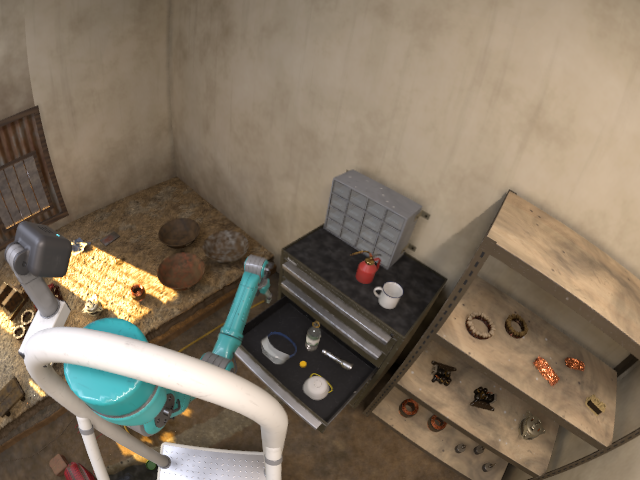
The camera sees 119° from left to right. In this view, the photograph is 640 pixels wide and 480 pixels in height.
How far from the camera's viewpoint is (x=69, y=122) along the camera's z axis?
184.0 centimetres

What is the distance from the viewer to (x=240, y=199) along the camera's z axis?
2368mm

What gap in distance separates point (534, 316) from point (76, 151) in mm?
3389

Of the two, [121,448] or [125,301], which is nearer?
[121,448]

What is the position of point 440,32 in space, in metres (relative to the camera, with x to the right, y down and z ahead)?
(0.464, -0.799, 0.942)

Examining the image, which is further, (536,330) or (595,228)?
(536,330)

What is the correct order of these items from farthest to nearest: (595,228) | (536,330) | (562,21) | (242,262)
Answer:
(242,262), (536,330), (595,228), (562,21)

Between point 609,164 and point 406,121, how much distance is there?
2.801 feet

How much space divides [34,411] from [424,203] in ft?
8.294

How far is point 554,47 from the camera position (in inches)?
27.28

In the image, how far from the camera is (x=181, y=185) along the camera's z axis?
294.7 centimetres

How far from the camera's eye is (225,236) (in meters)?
2.372

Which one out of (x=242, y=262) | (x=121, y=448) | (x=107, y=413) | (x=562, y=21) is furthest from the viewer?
(x=242, y=262)

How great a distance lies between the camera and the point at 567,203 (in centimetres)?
89.9

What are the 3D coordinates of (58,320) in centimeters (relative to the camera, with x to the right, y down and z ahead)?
(-48.0, 14.8, 41.1)

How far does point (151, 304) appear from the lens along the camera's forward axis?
1.834m

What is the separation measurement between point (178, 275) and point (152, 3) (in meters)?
2.299

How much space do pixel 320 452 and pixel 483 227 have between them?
143.8 cm

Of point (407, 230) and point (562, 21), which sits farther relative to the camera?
point (407, 230)

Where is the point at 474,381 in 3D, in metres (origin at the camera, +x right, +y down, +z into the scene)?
(0.786, 0.720, 1.325)

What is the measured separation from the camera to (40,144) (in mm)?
1726

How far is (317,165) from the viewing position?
1682 millimetres

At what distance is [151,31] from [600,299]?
10.784ft
